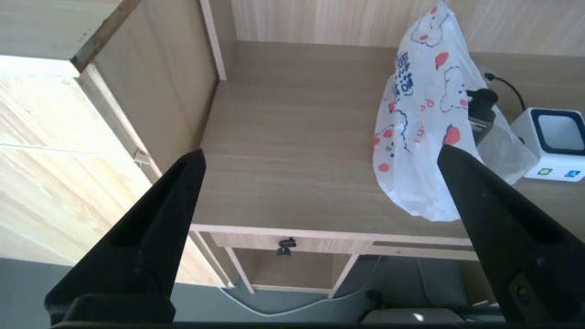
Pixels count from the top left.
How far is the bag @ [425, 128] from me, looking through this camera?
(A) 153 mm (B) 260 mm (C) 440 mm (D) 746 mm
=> (C)
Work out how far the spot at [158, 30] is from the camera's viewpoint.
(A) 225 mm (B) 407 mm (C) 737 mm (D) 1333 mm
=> (B)
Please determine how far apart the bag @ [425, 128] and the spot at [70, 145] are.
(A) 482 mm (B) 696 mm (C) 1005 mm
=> (A)
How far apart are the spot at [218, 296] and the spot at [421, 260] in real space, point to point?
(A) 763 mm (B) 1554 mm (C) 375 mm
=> (A)
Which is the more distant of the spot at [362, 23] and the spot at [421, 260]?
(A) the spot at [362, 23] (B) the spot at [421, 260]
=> (B)
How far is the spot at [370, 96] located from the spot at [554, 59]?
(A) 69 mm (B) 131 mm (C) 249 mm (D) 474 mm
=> (D)
